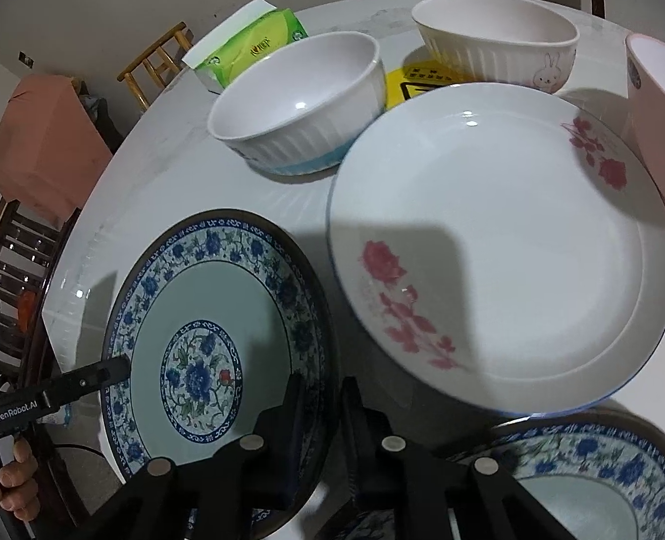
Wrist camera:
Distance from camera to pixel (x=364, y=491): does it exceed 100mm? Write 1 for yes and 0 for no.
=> 0
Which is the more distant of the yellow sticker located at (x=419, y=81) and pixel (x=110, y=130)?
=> pixel (x=110, y=130)
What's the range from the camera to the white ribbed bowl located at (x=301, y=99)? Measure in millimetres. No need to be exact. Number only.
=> 208
